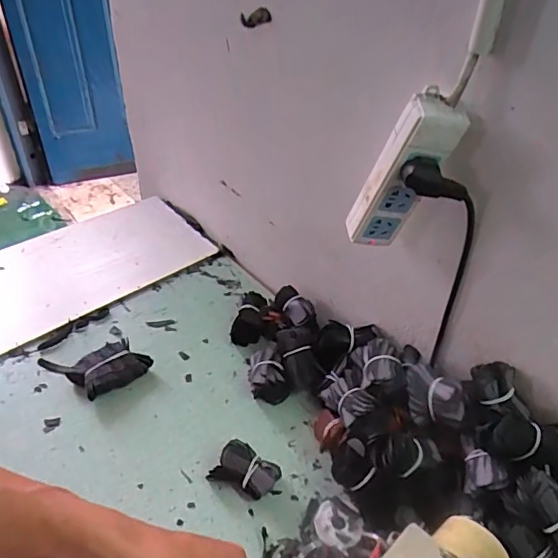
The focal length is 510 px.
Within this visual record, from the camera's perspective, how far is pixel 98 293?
2.578ft

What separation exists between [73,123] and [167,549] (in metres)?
1.99

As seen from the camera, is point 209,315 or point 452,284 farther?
point 209,315

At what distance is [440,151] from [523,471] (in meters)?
0.32

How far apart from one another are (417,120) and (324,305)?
0.37m

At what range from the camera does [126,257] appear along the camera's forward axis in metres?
0.85

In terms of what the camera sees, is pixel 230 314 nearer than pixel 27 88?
Yes

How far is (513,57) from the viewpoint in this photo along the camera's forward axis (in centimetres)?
43.4

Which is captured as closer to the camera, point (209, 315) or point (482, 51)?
point (482, 51)

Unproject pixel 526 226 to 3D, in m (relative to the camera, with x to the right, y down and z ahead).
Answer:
(0.239, -0.051, 0.493)

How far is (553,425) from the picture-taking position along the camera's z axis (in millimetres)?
521

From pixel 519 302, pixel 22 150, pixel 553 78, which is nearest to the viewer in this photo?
pixel 553 78

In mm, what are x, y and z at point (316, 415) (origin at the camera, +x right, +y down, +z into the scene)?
(50, 179, 670)

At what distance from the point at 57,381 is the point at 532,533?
1.895ft

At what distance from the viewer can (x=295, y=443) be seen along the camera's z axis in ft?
2.09

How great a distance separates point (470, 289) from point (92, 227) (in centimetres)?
64.4

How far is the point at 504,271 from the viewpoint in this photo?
52.7 centimetres

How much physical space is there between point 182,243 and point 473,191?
539 mm

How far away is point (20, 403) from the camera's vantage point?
64.6cm

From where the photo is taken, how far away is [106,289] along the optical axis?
796 mm

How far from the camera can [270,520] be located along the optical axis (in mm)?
565

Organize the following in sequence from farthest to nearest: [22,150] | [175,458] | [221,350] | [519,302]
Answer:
[22,150], [221,350], [175,458], [519,302]

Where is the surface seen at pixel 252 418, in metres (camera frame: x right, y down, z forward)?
(-0.034, 0.181, 0.661)
